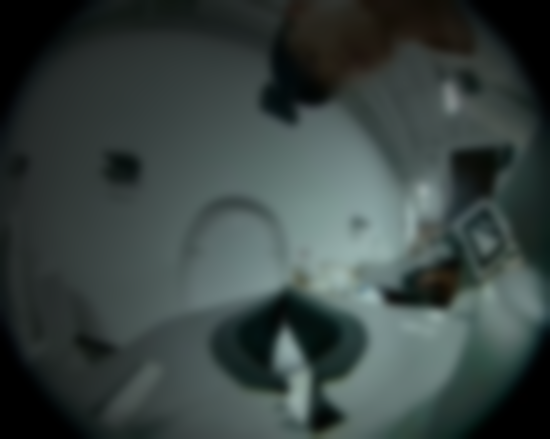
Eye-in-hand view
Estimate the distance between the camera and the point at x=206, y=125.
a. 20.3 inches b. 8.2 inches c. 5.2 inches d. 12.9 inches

a. 20.3 inches

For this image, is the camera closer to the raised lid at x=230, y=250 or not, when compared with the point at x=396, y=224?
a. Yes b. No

a. Yes

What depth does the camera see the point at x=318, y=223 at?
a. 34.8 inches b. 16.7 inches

a. 34.8 inches

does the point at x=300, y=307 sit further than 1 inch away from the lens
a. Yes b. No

a. Yes

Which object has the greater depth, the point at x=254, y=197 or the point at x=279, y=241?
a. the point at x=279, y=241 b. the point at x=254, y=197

b. the point at x=254, y=197

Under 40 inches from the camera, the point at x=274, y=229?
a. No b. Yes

b. Yes

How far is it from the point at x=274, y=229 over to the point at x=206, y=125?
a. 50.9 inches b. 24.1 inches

b. 24.1 inches

